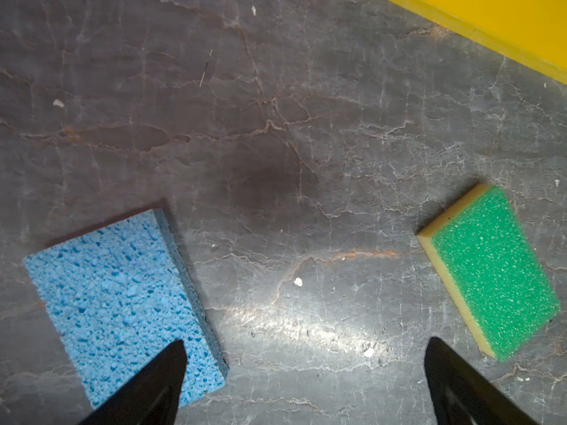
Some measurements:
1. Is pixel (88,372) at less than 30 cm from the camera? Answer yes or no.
yes
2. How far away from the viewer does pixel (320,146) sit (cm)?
Estimated at 18.3 cm.
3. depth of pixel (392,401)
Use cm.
Close to 19.9 cm.
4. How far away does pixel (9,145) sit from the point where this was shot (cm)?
It's roughly 16.8 cm from the lens.
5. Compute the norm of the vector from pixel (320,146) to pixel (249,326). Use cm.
They're about 13.4 cm apart.
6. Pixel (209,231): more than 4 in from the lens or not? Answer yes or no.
yes
